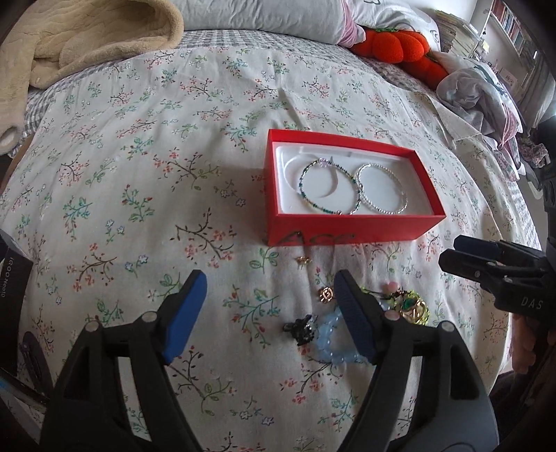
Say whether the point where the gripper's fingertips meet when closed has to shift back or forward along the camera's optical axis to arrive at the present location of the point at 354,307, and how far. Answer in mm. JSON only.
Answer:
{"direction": "back", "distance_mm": 47}

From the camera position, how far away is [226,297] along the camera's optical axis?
164mm

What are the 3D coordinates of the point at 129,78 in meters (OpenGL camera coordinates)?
(-0.269, 0.272, -0.280)

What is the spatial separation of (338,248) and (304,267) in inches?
1.53

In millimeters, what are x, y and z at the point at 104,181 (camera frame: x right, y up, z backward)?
(-185, 42, -188)

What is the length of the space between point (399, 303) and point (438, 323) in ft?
0.235

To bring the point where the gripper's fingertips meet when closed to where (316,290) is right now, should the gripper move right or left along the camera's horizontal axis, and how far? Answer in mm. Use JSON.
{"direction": "right", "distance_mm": 43}

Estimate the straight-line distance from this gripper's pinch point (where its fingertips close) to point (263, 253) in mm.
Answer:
56

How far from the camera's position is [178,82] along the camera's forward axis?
0.997 feet

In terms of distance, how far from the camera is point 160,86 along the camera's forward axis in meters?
0.300

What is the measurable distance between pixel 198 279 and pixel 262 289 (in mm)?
80

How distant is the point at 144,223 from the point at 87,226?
73 mm

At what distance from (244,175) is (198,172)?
0.048 meters

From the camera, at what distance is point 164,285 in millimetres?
156

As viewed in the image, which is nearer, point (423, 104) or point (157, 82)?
point (157, 82)

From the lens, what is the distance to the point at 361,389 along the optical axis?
131 mm

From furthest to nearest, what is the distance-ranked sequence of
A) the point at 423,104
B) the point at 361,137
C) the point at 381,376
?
the point at 423,104 > the point at 361,137 > the point at 381,376

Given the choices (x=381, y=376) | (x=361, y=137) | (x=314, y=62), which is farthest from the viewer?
(x=314, y=62)

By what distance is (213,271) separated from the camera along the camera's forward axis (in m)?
0.170

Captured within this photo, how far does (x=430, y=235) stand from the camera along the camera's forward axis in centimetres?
22.2

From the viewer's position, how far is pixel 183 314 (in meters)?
0.079

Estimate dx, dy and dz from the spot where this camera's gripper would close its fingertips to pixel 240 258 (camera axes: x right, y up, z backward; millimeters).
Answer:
(-24, 1, -49)

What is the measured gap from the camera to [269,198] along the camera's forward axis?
175mm

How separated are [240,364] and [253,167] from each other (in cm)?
19.4

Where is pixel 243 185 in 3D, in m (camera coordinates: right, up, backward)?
(-0.026, 0.035, -0.218)

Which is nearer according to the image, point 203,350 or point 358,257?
point 203,350
